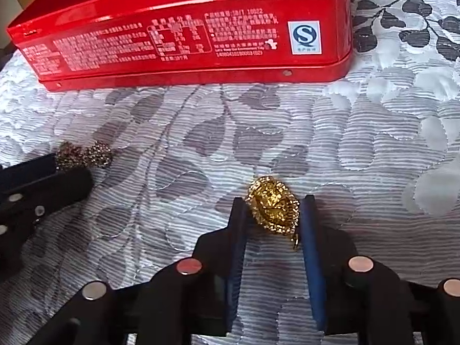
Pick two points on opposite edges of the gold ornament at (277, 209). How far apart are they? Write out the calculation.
True size ≈ 1.8 cm
Edges: (265, 228), (290, 190)
Size in pixels = √((290 − 265)² + (228 − 190)²) = 45 px
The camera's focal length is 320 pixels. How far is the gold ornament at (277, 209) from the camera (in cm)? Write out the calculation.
Distance from the camera = focal length × true size / size in pixels = 320 × 1.8 / 45 = 12.8 cm
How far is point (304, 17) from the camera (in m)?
0.14
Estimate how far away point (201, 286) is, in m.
0.07
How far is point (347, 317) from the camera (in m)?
0.06
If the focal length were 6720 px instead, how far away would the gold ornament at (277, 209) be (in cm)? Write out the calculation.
Distance from the camera = focal length × true size / size in pixels = 6720 × 1.8 / 45 = 268.8 cm
